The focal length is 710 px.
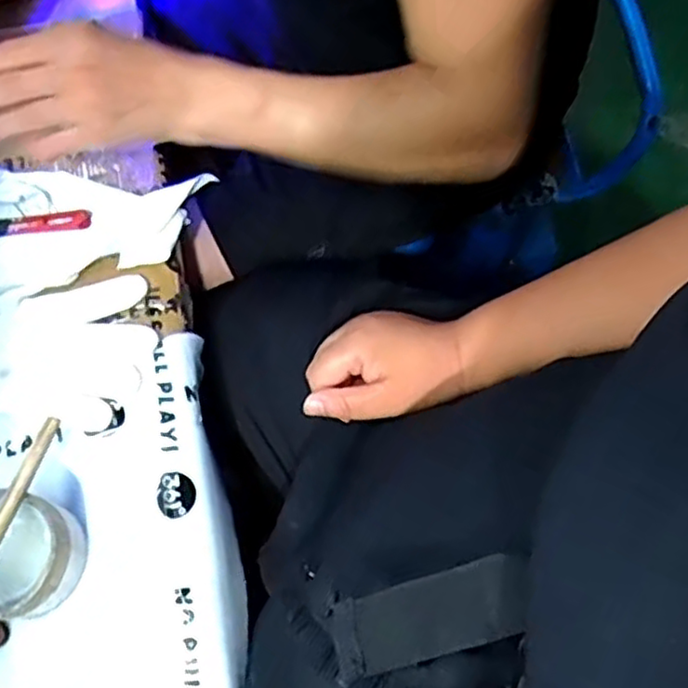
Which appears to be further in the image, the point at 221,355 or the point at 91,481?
the point at 221,355

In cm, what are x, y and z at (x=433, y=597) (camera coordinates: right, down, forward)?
(3.7, 10.6, 30.0)

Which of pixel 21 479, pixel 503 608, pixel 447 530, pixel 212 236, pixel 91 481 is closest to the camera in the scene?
pixel 503 608

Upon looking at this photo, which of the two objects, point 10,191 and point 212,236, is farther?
point 212,236

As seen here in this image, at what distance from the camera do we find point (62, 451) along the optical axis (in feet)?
1.76

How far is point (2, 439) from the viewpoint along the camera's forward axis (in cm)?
54.1

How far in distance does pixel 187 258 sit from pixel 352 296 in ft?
0.68

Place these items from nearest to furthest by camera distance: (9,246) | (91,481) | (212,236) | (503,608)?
1. (503,608)
2. (91,481)
3. (9,246)
4. (212,236)

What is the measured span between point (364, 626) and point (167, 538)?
0.25 meters

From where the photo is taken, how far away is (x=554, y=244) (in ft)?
3.62

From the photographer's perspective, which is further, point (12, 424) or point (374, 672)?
point (12, 424)

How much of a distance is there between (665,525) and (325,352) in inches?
11.59

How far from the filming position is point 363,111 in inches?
19.59

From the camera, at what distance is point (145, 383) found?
554mm

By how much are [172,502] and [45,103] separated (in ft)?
0.97

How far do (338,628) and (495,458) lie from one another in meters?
0.11

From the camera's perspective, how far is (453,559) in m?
0.31

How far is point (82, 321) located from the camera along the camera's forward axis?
0.57 m

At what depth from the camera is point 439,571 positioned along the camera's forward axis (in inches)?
12.08

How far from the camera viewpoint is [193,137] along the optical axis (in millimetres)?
523

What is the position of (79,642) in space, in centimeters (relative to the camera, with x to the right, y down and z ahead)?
(-18.4, 20.8, 49.1)

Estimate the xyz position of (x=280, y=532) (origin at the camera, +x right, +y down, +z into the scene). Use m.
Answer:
(-0.044, 0.130, 0.493)

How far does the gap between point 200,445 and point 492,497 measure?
0.939 ft
